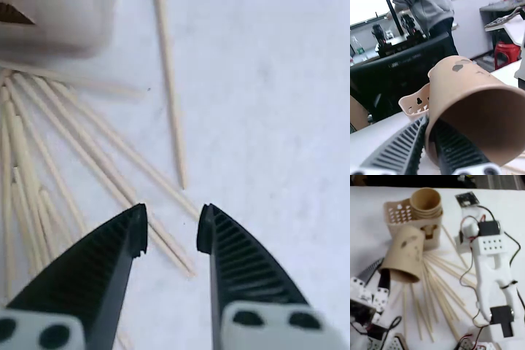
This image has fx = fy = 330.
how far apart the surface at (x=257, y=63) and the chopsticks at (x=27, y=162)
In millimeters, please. 176
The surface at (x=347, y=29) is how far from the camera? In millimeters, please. 229
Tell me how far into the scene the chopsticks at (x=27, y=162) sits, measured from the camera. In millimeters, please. 232
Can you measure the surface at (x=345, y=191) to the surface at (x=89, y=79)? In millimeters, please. 200
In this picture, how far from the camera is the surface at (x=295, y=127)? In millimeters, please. 237
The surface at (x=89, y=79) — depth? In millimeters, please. 226
